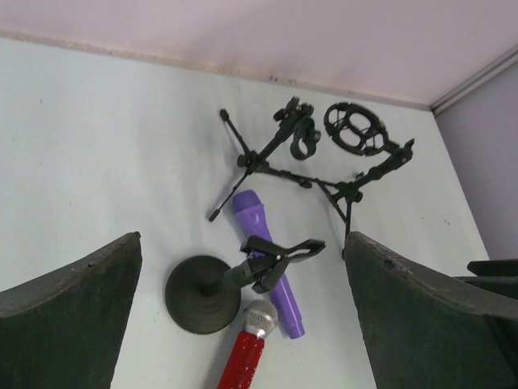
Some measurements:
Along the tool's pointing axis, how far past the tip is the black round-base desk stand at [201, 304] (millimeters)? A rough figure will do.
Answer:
112
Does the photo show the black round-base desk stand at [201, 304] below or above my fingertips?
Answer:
below
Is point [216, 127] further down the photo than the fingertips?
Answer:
no
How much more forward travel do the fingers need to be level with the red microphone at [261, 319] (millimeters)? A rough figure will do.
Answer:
93
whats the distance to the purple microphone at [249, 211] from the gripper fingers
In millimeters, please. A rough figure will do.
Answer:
386
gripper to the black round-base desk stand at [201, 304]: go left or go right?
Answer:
left
